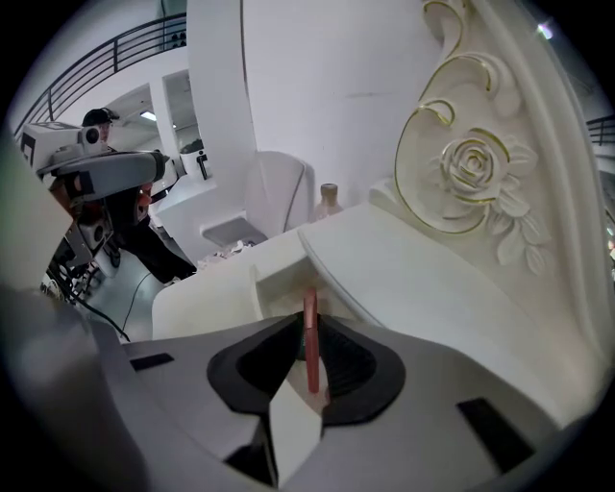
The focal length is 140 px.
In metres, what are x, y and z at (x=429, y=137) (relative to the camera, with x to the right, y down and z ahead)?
(0.121, -0.108, 0.102)

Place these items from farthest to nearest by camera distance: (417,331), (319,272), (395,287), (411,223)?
(411,223) > (319,272) > (395,287) > (417,331)

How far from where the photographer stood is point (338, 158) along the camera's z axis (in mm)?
271

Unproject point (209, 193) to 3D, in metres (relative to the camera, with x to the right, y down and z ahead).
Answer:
(-0.529, -0.268, 0.650)

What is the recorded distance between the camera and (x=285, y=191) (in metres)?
0.431

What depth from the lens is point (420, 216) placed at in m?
0.149

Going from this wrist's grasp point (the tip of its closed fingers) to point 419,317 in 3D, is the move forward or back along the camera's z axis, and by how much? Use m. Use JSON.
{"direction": "back", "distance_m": 0.019}

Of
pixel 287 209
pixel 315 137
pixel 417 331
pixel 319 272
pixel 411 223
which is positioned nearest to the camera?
pixel 417 331

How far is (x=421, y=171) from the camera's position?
0.126 metres

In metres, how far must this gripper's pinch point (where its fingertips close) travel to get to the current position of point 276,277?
0.062

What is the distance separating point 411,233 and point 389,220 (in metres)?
0.035

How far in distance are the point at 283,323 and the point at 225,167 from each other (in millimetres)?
818

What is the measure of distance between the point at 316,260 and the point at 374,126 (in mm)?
224

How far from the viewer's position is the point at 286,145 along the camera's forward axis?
0.413 m

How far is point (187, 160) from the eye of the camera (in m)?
1.296

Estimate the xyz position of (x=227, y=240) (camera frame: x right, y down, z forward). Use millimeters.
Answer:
(-483, -23, 784)

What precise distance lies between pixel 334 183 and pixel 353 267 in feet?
0.809

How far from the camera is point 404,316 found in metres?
0.091

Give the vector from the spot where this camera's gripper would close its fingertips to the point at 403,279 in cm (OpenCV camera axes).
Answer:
(9.0, -2.2, 0.8)

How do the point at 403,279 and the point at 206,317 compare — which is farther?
the point at 206,317

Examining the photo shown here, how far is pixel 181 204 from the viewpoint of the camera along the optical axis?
1.935 feet

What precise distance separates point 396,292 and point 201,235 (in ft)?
3.047

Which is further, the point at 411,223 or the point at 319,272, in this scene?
the point at 411,223

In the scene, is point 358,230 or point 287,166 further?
point 287,166

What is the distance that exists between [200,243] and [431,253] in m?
0.979

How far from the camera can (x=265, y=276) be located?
0.151 meters

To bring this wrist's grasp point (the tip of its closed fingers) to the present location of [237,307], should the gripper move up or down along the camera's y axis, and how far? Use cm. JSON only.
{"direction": "down", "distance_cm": 4.2}
